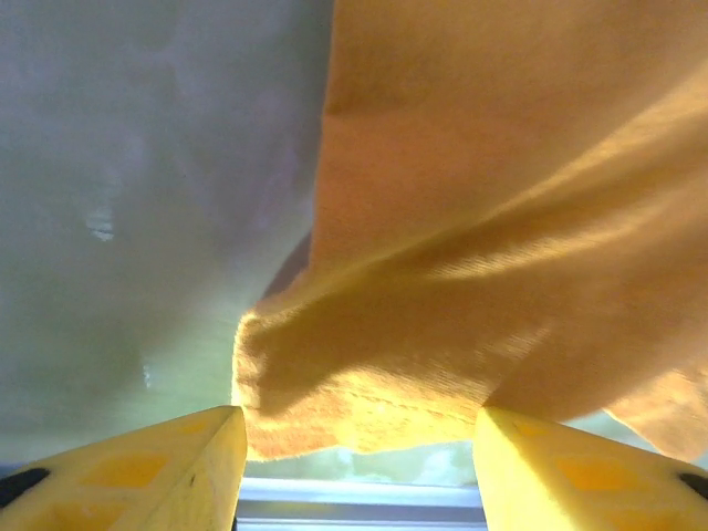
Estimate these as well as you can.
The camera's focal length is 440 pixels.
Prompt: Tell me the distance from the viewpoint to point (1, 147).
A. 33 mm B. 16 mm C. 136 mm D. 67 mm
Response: D

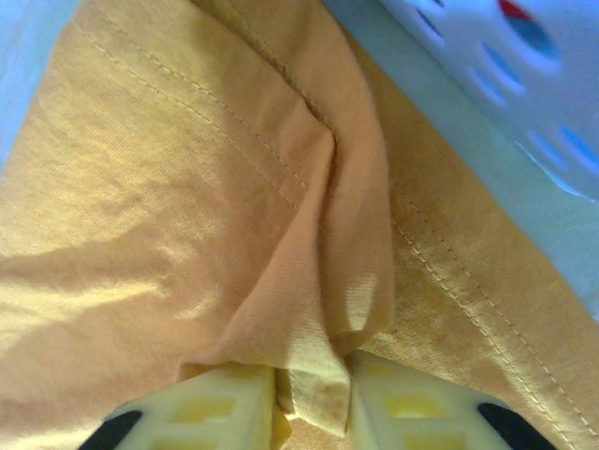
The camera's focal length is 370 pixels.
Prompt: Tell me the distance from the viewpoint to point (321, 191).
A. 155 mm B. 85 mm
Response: B

